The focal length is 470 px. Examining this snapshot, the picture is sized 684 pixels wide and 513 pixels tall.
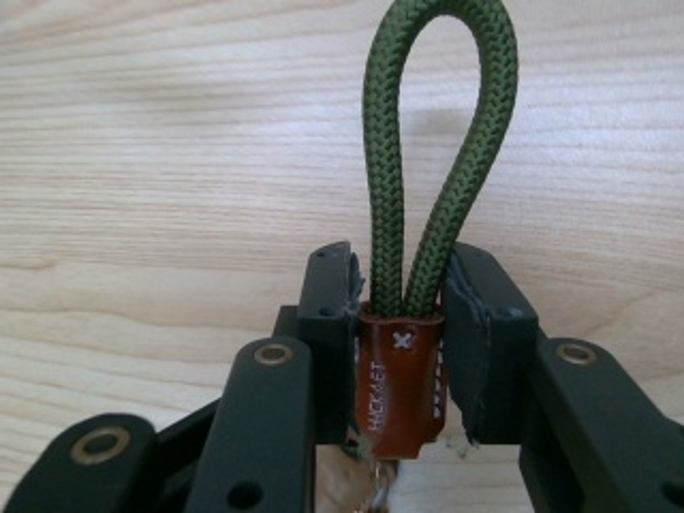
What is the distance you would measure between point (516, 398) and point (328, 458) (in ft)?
0.18

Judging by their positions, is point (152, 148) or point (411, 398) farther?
point (152, 148)

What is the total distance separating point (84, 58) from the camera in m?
0.16

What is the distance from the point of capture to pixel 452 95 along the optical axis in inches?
5.28

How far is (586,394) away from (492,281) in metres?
0.03

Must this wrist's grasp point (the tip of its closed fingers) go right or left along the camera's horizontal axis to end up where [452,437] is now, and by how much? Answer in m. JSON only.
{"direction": "right", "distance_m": 0.020}

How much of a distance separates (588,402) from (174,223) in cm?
13.3

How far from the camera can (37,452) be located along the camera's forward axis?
0.560ft

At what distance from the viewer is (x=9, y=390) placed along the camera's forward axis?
17.2cm

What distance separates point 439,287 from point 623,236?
71 mm

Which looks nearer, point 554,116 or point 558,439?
point 558,439

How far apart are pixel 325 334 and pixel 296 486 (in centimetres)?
3.0

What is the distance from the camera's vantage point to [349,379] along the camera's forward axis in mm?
80

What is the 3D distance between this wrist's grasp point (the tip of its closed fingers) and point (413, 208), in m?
0.03

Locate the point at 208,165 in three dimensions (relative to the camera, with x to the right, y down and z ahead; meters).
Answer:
(-0.043, -0.029, 0.151)

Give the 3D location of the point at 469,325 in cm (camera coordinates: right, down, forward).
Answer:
(2.2, 1.2, 7.9)

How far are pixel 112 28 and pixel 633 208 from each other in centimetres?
17.1

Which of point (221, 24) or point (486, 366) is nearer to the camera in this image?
point (486, 366)

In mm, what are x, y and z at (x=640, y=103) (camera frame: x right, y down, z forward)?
(82, -42, 124)

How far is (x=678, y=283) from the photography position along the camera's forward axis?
0.408 feet

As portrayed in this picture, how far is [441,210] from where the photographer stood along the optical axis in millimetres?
86

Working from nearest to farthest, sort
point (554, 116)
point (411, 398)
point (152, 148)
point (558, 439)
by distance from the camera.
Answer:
point (558, 439)
point (411, 398)
point (554, 116)
point (152, 148)

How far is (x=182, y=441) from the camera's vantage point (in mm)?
67

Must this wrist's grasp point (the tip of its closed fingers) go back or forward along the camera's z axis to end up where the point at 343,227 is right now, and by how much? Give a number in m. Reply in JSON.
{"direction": "forward", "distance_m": 0.031}

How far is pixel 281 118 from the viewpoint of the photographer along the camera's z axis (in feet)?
0.48

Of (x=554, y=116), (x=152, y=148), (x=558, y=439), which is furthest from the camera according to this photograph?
(x=152, y=148)

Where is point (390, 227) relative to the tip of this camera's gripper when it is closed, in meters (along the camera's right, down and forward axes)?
(-0.005, -0.012, -0.028)
